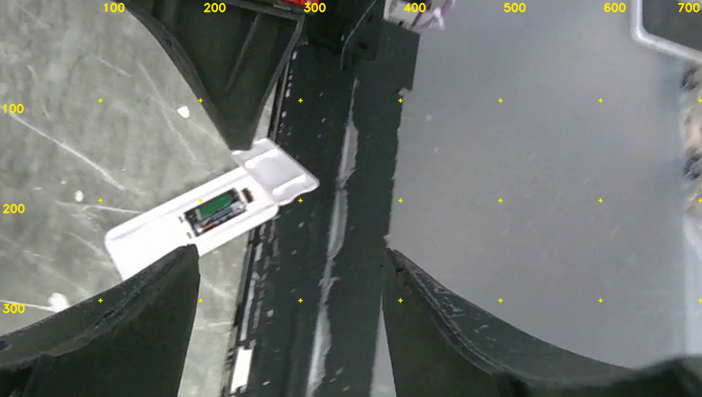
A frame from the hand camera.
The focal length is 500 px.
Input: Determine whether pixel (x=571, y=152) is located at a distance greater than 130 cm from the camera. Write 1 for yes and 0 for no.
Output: 0
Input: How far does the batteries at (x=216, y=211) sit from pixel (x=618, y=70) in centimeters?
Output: 51.8 cm.
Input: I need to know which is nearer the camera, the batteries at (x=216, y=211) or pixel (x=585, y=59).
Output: The batteries at (x=216, y=211).
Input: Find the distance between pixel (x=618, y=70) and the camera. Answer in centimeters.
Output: 62.8 cm.
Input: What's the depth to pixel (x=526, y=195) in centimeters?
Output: 53.1 cm.
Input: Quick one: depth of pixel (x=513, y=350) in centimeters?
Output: 7.8 cm.
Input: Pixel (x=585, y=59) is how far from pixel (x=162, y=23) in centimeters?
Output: 54.3 cm.
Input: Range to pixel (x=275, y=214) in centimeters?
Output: 40.4 cm.
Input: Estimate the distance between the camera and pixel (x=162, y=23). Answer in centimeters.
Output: 20.5 cm.
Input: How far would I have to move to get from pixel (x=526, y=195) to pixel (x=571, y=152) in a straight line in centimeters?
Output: 8.7 cm.
